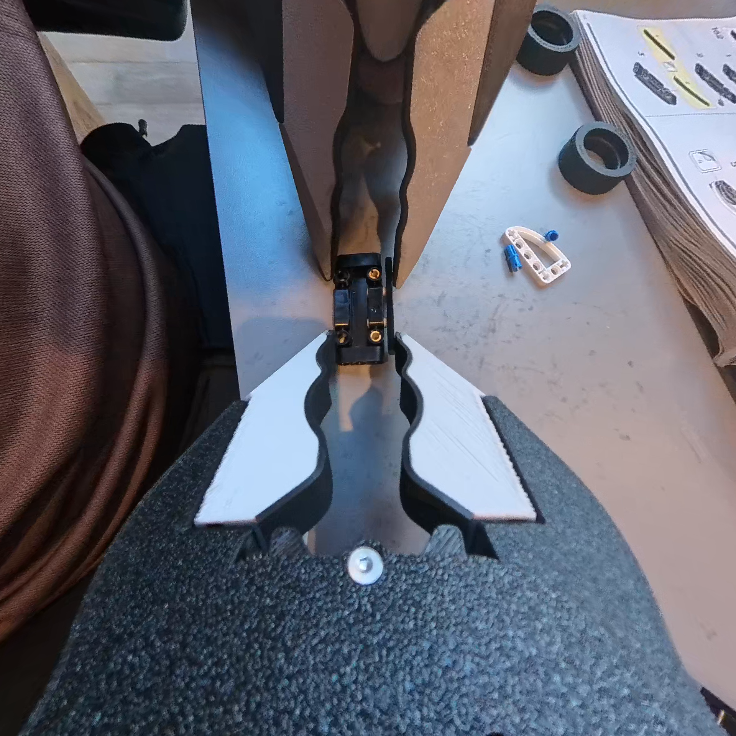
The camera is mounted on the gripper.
Of the open instruction booklet seen at <677, 139> and pixel <112, 598>, the more distant from the viewpoint is the open instruction booklet seen at <677, 139>.
Comparing pixel <365, 16> with pixel <473, 159>, the nearer to the camera is pixel <365, 16>.
Along the depth axis, pixel <664, 256> lies beyond pixel <386, 294> by 0.040 m.
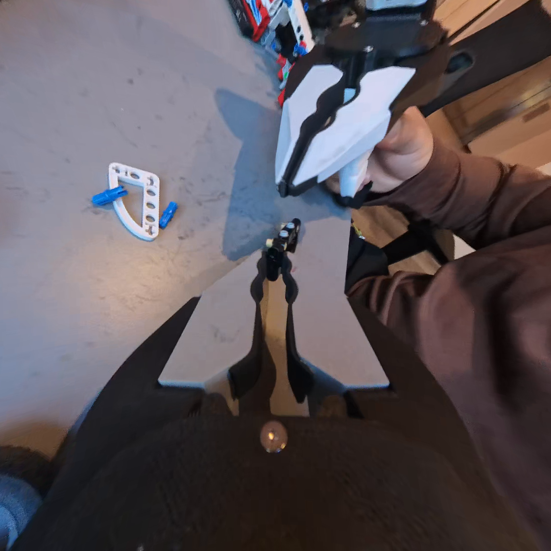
Of the grey table seen at <89, 298> and the small black lego assembly seen at <284, 238>, the more distant from the viewpoint is the small black lego assembly.
Comparing the white curved lego panel seen at <136, 203> with pixel <538, 208>, the nearer to the camera is the white curved lego panel seen at <136, 203>.
Along the depth axis, pixel <358, 165> lies beyond pixel <46, 390> by 0.056 m.
